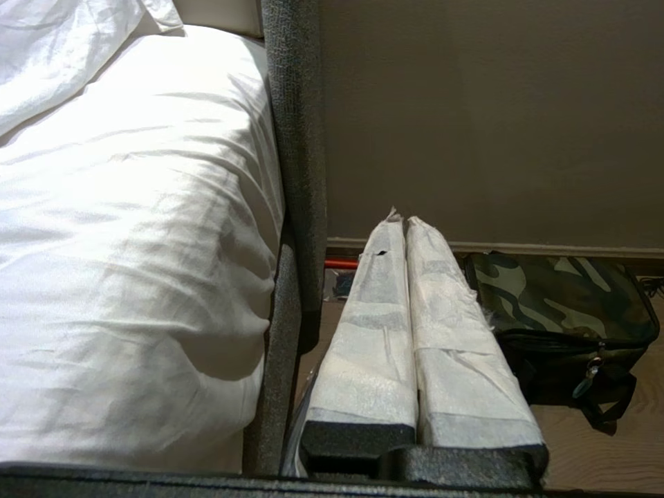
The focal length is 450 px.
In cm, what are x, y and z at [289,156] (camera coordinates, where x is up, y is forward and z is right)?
(12.2, 60.1, -5.6)

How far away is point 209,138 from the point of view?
0.421m

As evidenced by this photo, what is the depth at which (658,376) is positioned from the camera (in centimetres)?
83.0

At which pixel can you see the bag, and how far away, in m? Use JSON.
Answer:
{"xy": [561, 298], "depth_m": 0.761}

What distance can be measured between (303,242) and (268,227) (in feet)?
0.602

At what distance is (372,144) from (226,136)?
486 millimetres

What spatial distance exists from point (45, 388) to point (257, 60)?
17.84 inches

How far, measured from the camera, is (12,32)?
412mm

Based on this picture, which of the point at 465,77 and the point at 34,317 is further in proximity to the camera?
the point at 465,77

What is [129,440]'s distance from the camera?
0.240m

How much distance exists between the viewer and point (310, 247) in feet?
2.374

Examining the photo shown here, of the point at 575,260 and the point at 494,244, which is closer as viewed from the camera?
the point at 575,260

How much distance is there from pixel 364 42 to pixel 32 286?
65.1 cm

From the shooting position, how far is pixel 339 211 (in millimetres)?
996

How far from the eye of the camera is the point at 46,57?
42.8cm

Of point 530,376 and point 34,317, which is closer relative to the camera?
point 34,317

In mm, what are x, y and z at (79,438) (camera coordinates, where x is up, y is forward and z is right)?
(-89, 218, -119)

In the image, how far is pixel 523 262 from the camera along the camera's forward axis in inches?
32.21
